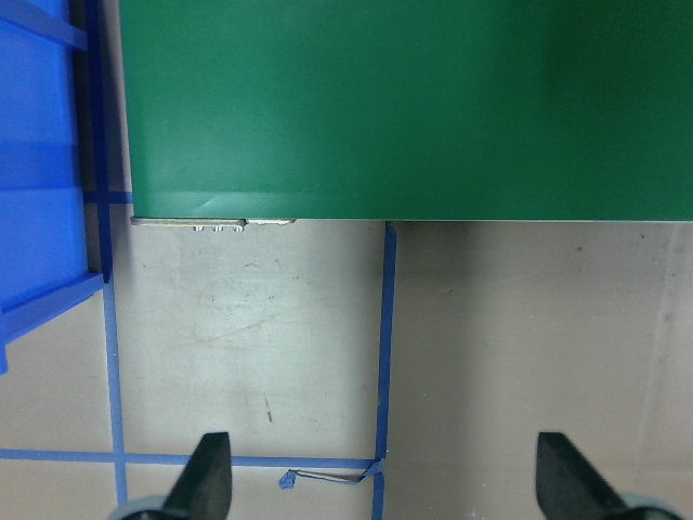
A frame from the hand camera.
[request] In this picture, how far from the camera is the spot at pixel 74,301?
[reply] about 38.1 centimeters
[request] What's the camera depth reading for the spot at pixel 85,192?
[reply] about 41.4 centimeters
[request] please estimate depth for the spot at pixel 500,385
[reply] about 45.0 centimeters
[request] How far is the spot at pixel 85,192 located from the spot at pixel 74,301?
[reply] about 9.4 centimeters
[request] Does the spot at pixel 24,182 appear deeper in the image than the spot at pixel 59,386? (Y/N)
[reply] N
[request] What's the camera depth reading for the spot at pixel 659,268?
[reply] about 43.0 centimeters
